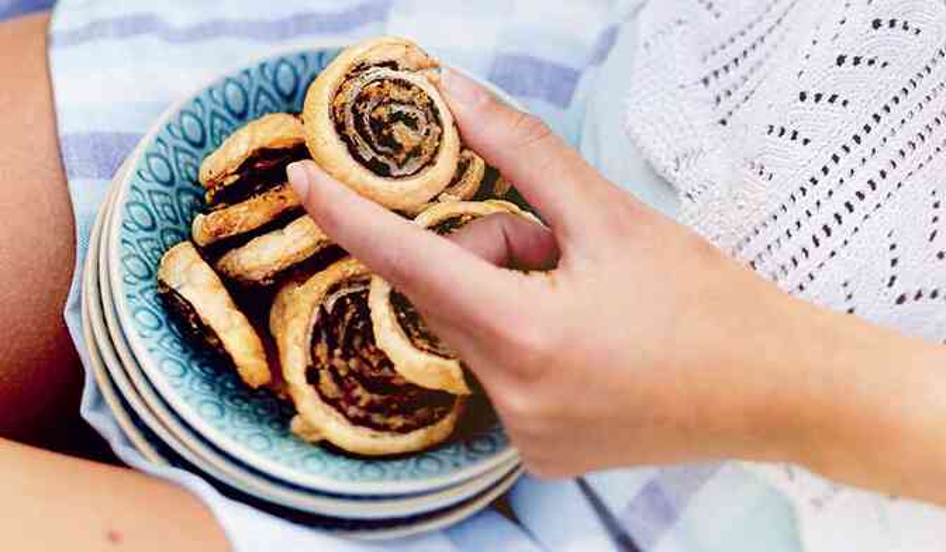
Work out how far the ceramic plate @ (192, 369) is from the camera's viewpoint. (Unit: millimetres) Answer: 510mm
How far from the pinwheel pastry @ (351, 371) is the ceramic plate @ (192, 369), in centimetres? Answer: 5.4cm
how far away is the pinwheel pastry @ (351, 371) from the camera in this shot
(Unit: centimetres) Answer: 51.9cm
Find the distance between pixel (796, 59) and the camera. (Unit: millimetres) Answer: 521mm
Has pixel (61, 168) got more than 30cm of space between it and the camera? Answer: yes
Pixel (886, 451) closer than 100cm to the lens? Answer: yes
